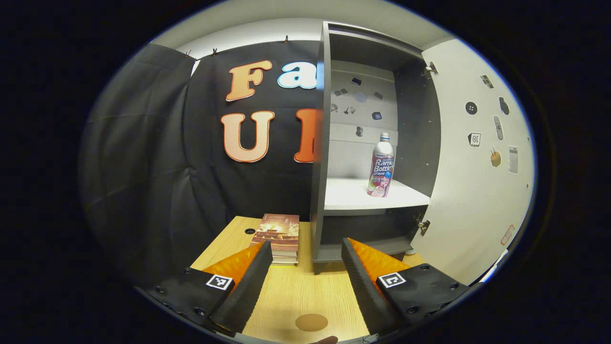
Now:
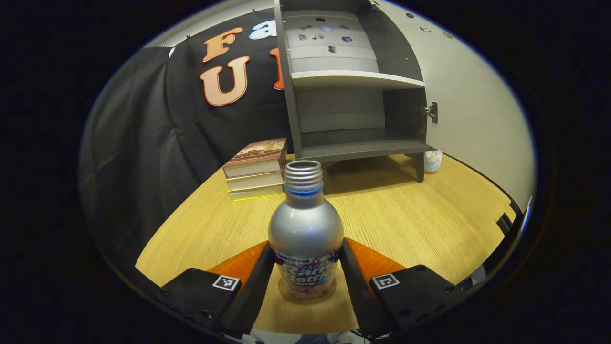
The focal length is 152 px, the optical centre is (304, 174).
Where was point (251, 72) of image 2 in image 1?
[274, 134]
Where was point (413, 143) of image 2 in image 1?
[402, 242]
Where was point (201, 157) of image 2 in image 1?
[212, 203]
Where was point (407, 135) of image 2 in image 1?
[402, 230]
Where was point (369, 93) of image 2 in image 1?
hidden
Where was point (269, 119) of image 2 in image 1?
[285, 187]
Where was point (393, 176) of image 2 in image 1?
hidden
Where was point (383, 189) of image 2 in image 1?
hidden
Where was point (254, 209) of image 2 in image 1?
[274, 276]
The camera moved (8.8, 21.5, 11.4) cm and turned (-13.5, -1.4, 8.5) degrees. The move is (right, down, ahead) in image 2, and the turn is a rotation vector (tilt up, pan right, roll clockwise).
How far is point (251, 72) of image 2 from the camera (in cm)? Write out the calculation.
In image 1: (274, 134)
Lens distortion: too large to triangulate
Depth by eye ≈ 58.6 cm
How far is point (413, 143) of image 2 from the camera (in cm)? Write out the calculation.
In image 1: (402, 242)
Lens distortion: too large to triangulate
Depth by eye ≈ 32.3 cm
